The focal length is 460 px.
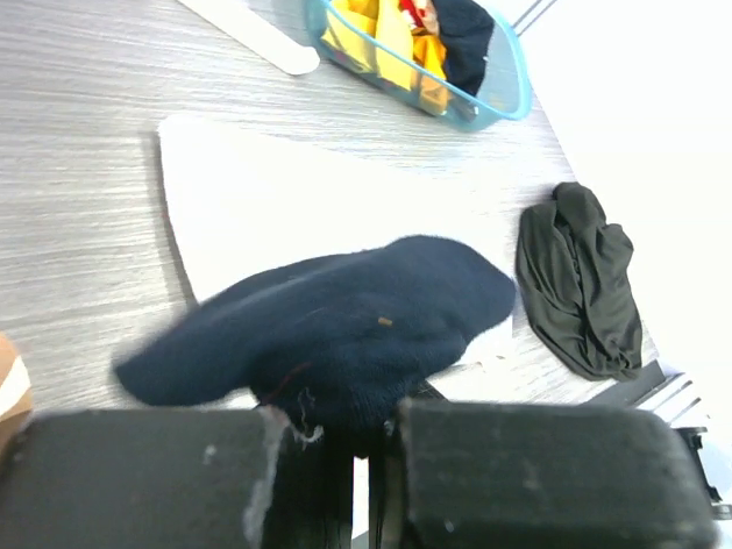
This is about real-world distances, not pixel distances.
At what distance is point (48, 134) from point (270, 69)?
0.242 meters

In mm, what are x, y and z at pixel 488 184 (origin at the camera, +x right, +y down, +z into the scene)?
(176, -130, 655)

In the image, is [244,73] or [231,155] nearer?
[231,155]

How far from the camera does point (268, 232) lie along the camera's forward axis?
1.279ft

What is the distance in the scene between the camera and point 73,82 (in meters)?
0.387

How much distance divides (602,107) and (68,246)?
846mm

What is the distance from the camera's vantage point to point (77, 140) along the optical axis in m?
0.371

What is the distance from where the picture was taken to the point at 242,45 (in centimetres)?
50.3

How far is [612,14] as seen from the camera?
0.776 meters

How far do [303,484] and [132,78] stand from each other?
472 millimetres

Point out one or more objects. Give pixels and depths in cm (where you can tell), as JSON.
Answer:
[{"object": "dark navy sock", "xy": [334, 326]}, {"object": "white cloth", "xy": [299, 204], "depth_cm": 42.4}]

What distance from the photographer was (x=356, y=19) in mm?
574

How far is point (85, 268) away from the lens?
340mm

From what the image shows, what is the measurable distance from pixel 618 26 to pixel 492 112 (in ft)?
1.237

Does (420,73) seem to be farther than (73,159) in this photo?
Yes

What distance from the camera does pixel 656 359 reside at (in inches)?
30.05

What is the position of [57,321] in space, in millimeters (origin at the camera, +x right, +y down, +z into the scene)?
(-215, 33, 318)

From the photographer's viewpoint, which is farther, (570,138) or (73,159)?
(570,138)
